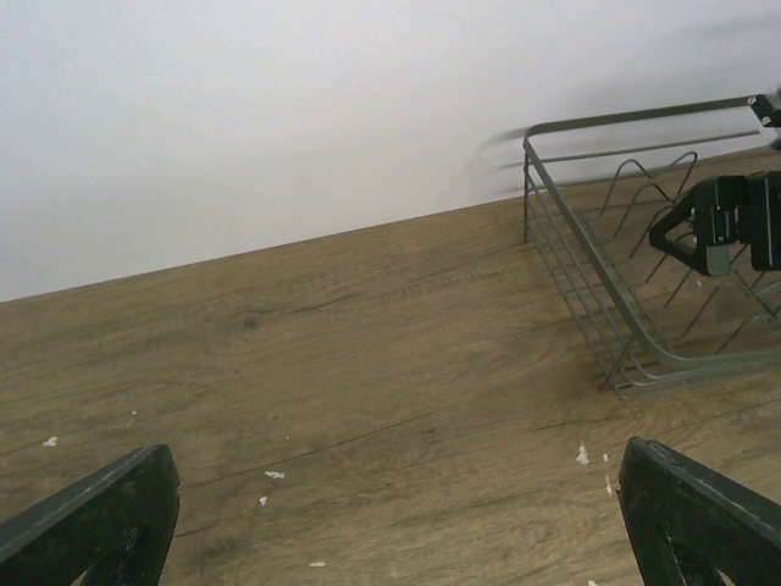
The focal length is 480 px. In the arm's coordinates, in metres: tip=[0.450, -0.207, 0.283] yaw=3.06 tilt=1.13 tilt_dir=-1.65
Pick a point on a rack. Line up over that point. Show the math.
Rack: pixel (663, 326)
Where the gripper would land: below the picture
Offset right in the picture: about 0.241 m
Offset up in the picture: about 0.222 m
Picture right, in the arm's axes = (cos(yaw), sin(yaw)) = (cos(3.06), sin(3.06)) = (-0.997, 0.082)
Picture up, in the arm's axes = (-sin(yaw), cos(yaw)) = (-0.082, -0.997)
Move = offset right * picture right + offset up * picture up = 0.241 * (-0.997, 0.082) + 0.222 * (-0.082, -0.997) = (-0.258, -0.202) m
Target = tip + move = (0.450, -0.207) + (-0.258, -0.202) = (0.192, -0.409) m
Length of the move = sqrt((-0.258)^2 + (-0.202)^2) = 0.328 m
Already lined up (within 0.02 m)? 0.328 >= 0.02, so no
